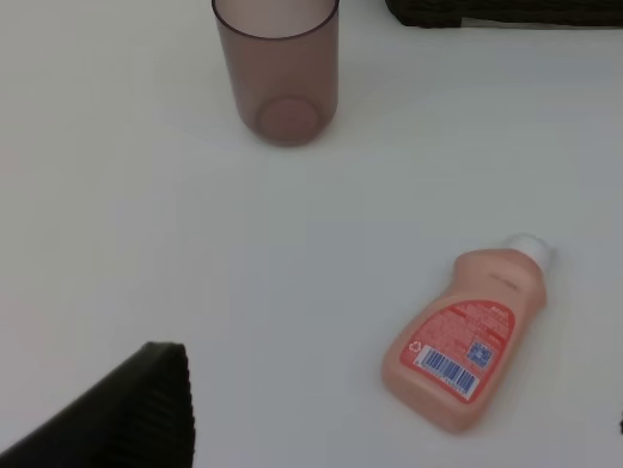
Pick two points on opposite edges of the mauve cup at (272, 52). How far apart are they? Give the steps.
Physical size ≈ 6.3 cm
Endpoints: (224, 52), (336, 52)
Size in the image = 336 - 224 = 112 px
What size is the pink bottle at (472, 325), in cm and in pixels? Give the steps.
Physical size ≈ 11.4 cm
Endpoints: (416, 411), (531, 237)
Size in the image = √((531 - 416)² + (411 - 237)²) = 209 px
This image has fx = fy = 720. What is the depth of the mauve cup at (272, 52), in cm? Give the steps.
Depth = focal length · physical size / size in the image = 720 · 6.3 / 112 = 40.5 cm
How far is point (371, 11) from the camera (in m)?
0.541
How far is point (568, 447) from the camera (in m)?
0.365
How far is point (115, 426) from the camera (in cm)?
9.4
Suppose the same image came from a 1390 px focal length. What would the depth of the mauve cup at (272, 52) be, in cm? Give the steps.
Depth = focal length · physical size / size in the image = 1390 · 6.3 / 112 = 78.2 cm
